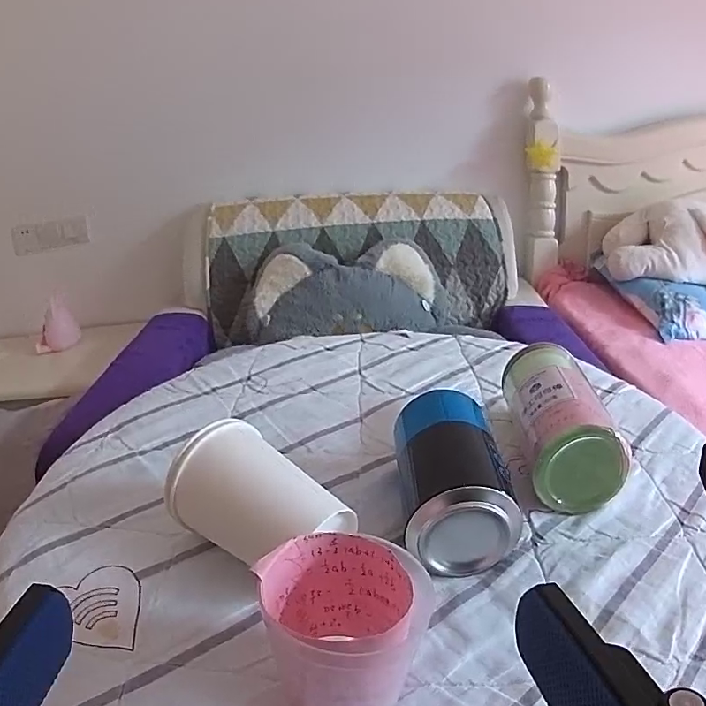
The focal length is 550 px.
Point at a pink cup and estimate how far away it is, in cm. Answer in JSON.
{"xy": [348, 606], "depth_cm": 24.6}
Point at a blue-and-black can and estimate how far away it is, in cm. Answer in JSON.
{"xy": [466, 519], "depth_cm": 26.8}
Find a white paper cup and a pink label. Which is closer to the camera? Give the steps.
White paper cup: pixel (231, 486), depth ≈ 29.1 cm
Pink label: pixel (559, 398), depth ≈ 32.5 cm
Comparison: 29.1 < 32.5
Closer to the camera: white paper cup
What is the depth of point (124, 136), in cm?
122.7
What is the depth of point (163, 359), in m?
0.998
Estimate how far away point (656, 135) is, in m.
1.021
